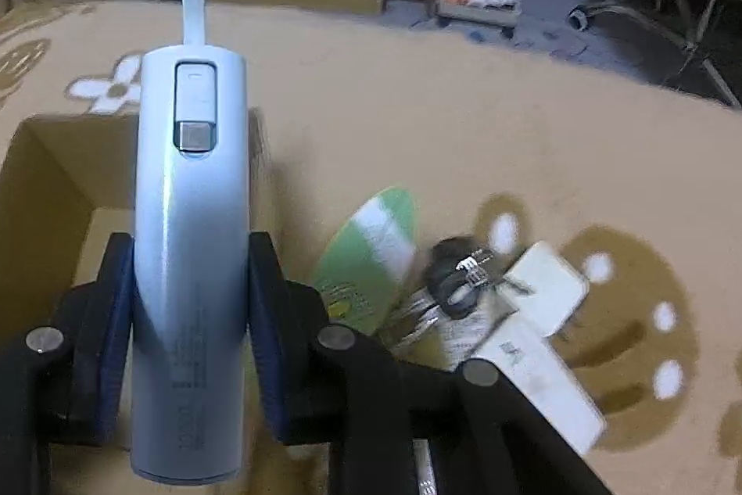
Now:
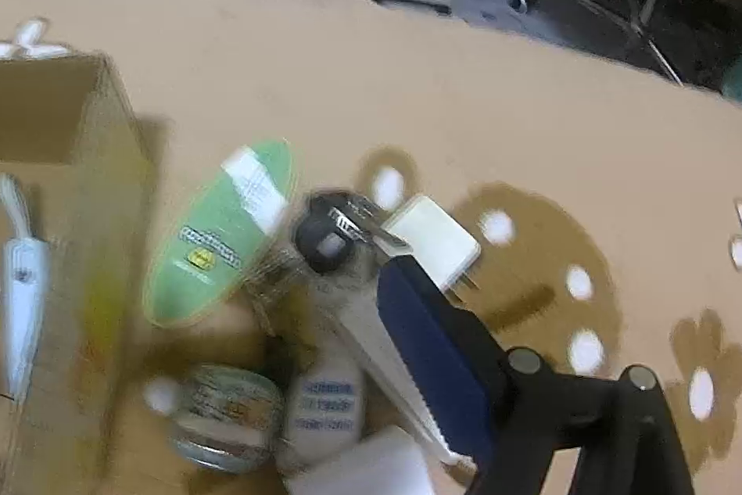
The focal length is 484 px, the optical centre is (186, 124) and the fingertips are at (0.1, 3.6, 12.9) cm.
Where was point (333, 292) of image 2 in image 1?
[462, 338]
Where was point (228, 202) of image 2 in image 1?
[360, 252]
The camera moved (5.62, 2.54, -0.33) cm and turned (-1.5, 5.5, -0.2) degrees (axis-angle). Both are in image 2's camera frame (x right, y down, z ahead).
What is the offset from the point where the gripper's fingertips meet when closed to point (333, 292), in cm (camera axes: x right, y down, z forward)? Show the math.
Same point in image 1: (462, 338)
Lens distortion: too large to triangulate
Depth by eye: about 25.0 cm
Right of the camera: about 8.2 cm
Down from the camera: about 9.4 cm
From the fingertips = (right, down, depth) - fingertips = (8.2, 9.4, 25.0) - (0.1, 3.6, 12.9) = (8.1, 5.8, 12.1) cm
If I closed now, would that point be between the fingertips? no
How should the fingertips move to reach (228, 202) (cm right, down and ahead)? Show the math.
Same point in image 1: (360, 252)
Lens distortion: too large to triangulate
Depth by eye: about 30.3 cm
Right of the camera = (x - centre x) * depth / focal length = (228 - 186) * 30.3 / 484 = 2.6 cm
Down from the camera = (y - centre y) * depth / focal length = (202 - 124) * 30.3 / 484 = 4.9 cm
From the fingertips = (right, down, depth) - fingertips = (2.6, 4.9, 30.3) - (0.1, 3.6, 12.9) = (2.5, 1.3, 17.4) cm
If I closed now, would that point be between the fingertips? no
